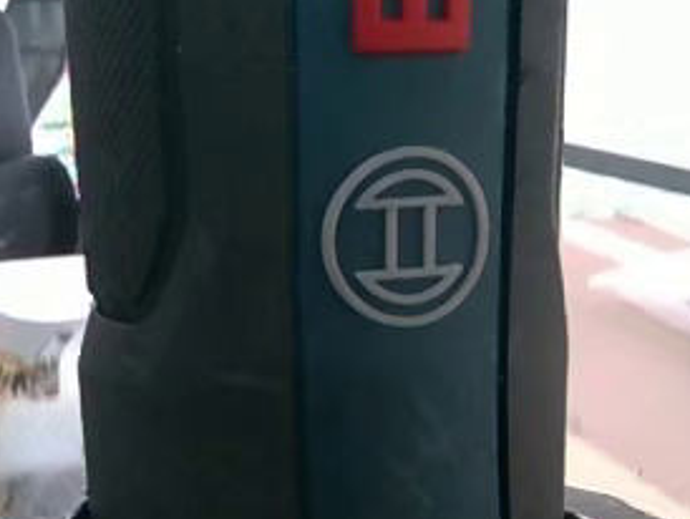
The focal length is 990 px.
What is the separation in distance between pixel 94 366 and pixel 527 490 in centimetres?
3.3

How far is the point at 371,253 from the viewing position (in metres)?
0.064

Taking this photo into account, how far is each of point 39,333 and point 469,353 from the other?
0.714 ft

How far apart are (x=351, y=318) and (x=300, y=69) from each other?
0.052 ft

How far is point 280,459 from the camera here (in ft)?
0.214

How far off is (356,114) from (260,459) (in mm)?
23

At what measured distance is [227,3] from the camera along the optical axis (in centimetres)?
6.3

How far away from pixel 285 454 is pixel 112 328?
0.63 inches

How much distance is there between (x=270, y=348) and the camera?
65mm

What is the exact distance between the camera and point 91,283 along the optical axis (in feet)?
0.236

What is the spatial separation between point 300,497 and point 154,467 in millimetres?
11

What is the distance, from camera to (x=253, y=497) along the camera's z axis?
0.217 feet

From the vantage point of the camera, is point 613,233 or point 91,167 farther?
point 613,233

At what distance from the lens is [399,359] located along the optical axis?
0.215 feet

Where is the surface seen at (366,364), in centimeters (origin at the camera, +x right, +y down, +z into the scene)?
(0.1, 0.7, 6.5)

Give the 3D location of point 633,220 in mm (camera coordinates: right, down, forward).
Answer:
(269, -34, 976)

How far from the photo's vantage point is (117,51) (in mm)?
66

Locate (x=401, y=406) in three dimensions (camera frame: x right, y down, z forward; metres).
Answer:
(0.004, 0.010, 0.066)

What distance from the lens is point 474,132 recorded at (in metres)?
0.066
